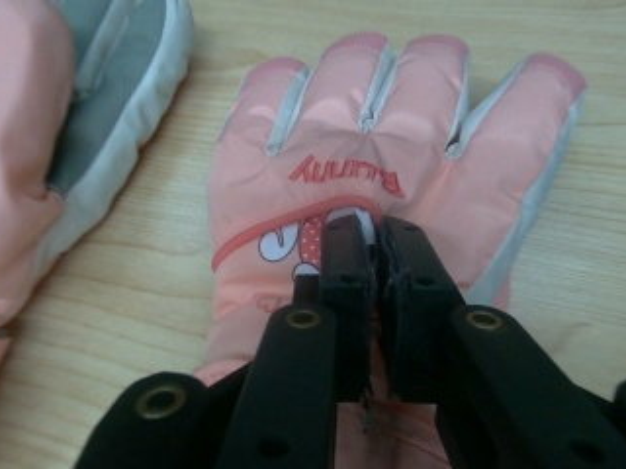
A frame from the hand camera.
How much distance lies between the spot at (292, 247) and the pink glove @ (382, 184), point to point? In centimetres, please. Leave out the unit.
3
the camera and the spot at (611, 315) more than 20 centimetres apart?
no
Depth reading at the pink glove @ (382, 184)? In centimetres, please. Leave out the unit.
11
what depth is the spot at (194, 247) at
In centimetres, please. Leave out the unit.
16
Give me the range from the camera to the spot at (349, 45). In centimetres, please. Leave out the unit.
15
